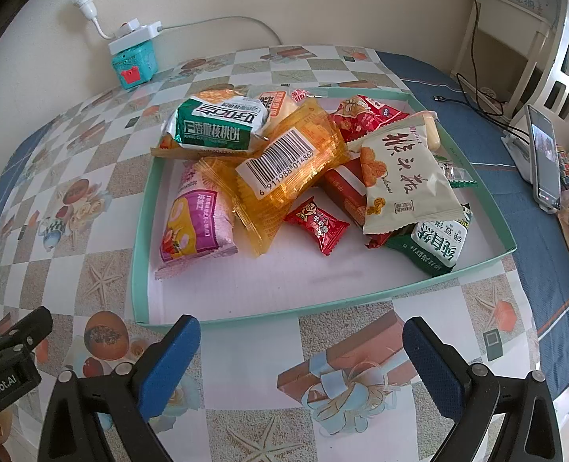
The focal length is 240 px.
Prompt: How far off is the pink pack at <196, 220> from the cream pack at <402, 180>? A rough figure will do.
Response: Roughly 13 centimetres.

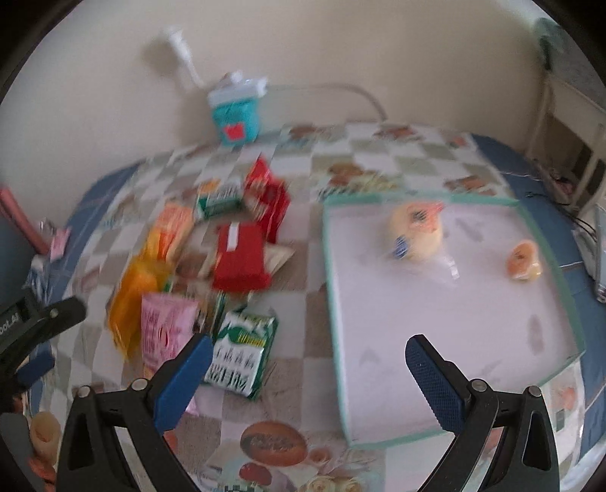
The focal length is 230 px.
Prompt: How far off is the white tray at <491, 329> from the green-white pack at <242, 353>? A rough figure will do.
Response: Roughly 23 centimetres.

